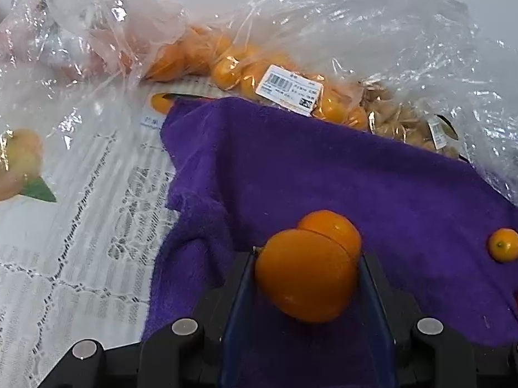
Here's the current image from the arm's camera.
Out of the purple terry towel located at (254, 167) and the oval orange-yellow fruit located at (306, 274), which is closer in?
the oval orange-yellow fruit

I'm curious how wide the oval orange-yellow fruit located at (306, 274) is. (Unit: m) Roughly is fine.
0.04m

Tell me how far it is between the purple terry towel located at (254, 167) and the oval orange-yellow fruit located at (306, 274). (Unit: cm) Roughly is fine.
14cm

